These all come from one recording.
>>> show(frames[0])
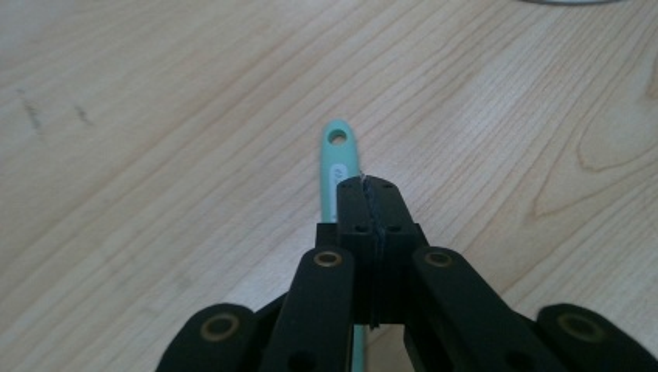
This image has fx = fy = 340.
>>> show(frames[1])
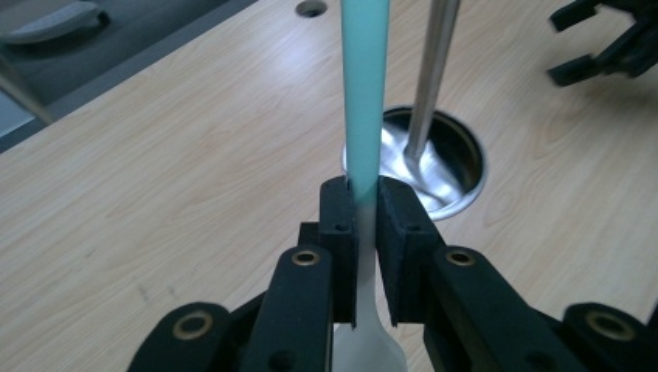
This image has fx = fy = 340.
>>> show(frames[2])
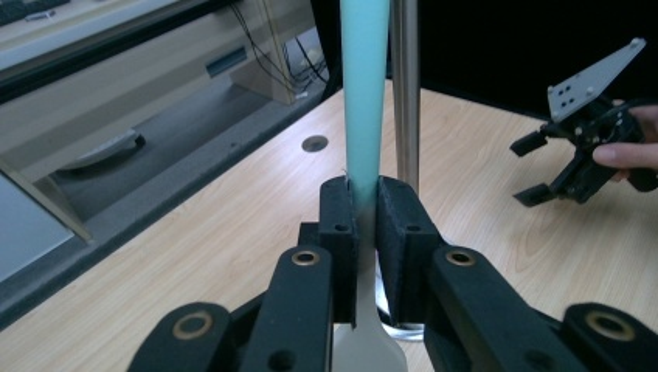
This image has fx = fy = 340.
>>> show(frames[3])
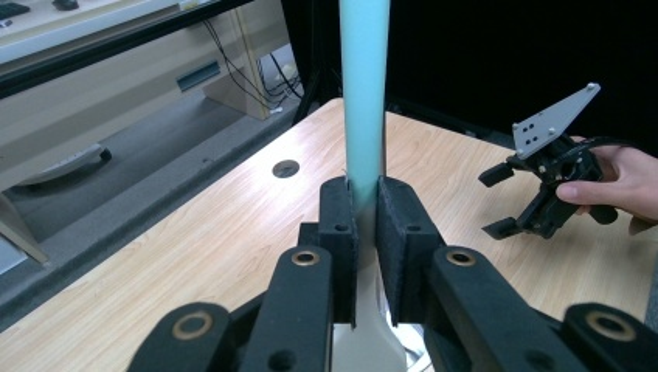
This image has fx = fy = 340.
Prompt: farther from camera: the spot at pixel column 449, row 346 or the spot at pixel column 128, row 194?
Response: The spot at pixel column 128, row 194.

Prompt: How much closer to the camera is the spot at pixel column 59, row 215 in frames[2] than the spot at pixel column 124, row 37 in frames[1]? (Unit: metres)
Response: 0.288 metres.

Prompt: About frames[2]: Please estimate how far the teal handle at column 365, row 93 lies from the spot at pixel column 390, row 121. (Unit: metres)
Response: 0.561 metres.

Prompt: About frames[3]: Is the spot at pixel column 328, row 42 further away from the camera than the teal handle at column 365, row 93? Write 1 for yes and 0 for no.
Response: 1

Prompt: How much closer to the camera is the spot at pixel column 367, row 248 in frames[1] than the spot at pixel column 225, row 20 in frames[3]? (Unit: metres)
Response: 1.368 metres.

